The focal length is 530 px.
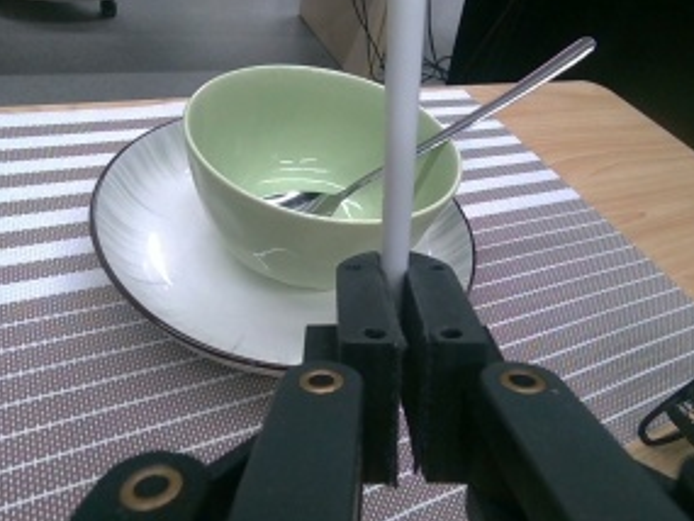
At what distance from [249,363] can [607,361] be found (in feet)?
0.616

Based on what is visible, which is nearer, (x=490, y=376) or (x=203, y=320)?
(x=490, y=376)

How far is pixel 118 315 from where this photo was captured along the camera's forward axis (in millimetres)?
228

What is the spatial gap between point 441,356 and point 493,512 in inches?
0.86

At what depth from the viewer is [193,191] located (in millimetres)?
281

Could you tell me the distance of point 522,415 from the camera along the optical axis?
6.5 centimetres

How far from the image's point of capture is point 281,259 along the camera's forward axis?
0.712 ft

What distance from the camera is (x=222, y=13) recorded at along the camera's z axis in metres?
1.846

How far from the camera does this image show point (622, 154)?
43.6 cm

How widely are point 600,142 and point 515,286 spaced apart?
220 millimetres

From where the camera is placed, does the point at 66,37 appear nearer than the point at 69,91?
No

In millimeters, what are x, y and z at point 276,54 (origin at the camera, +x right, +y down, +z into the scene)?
(-229, -665, 1711)

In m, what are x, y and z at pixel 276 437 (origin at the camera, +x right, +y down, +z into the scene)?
(-0.008, 0.020, 0.061)

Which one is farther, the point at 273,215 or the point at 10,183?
the point at 10,183

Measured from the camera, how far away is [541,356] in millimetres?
263

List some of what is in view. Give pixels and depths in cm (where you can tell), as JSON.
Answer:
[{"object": "stick", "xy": [403, 122]}, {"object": "bowl", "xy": [308, 159], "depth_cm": 28.4}]

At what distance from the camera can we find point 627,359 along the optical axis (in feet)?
0.904

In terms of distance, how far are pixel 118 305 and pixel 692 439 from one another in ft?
0.804
